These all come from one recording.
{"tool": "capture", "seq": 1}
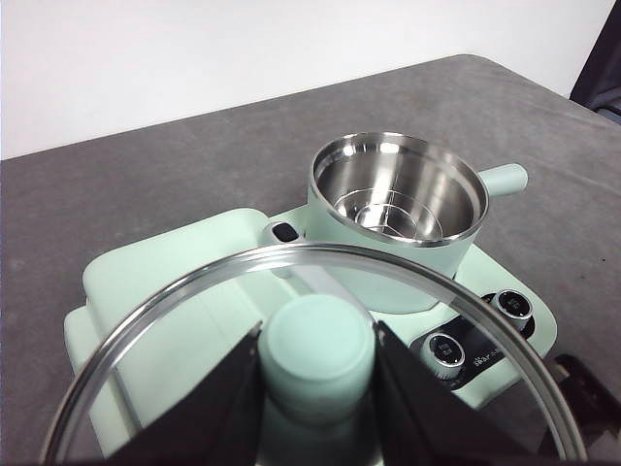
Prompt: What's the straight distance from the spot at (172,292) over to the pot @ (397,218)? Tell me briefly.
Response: Close to 12.4 in.

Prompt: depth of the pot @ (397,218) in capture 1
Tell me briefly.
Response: The depth is 17.7 in.

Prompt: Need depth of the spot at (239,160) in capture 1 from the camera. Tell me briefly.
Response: Approximately 24.5 in.

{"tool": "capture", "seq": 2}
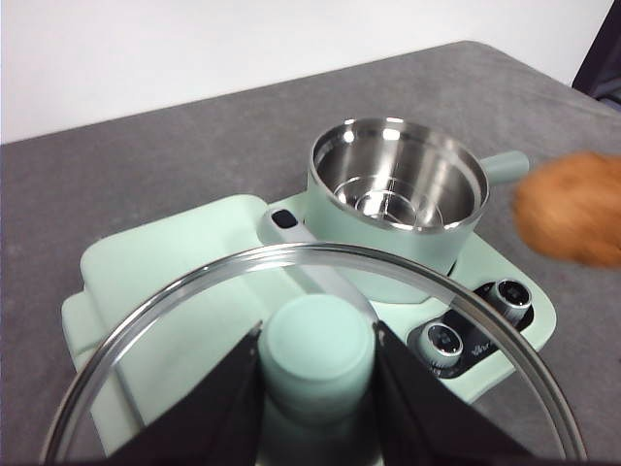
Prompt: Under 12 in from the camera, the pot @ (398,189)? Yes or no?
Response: No

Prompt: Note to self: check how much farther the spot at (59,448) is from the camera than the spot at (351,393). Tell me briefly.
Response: Just about 1.1 in.

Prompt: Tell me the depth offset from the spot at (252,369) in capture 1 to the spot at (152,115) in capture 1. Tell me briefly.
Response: It's 22.3 in deeper.

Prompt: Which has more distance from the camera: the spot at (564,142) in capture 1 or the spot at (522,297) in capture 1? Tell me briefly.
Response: Looks like the spot at (564,142) in capture 1.

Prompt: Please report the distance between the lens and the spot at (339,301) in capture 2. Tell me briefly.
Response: Close to 4.7 in.

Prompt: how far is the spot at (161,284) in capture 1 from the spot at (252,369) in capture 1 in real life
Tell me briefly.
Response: 10.8 in or so.

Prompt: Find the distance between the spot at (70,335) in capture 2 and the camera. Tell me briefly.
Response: It's about 12.3 in away.

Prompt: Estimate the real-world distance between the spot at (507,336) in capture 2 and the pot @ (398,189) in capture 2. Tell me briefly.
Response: Just about 12.0 in.

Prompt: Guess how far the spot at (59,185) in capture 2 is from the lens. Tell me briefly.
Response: The depth is 20.6 in.

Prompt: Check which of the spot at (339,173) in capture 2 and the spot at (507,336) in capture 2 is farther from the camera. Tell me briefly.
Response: The more distant is the spot at (339,173) in capture 2.

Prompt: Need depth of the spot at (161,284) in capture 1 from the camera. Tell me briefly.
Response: I'd estimate 13.7 in.

